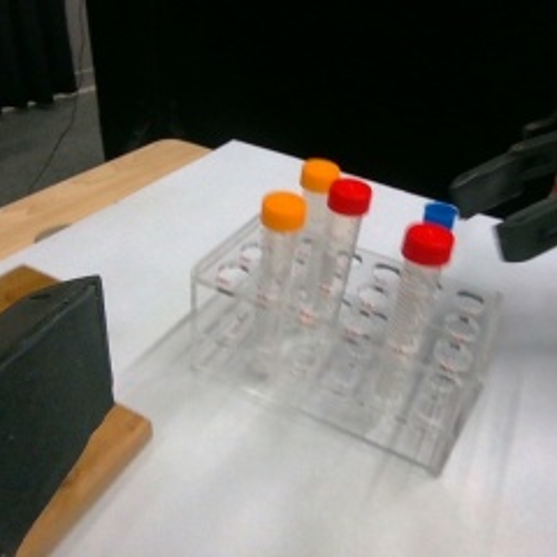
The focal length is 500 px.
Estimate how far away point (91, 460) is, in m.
0.23
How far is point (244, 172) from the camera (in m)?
0.54
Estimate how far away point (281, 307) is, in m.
0.26
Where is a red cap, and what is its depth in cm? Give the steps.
Location: (430, 237)
Opposite edges: (404, 238), (452, 250)
Size in pixels = √((452 − 404)² + (250 − 238)²) = 49 px
Real size ≈ 2.0 cm
Depth = focal length × real size ÷ size in pixels = 500 × 2.0 ÷ 49 = 20.4 cm
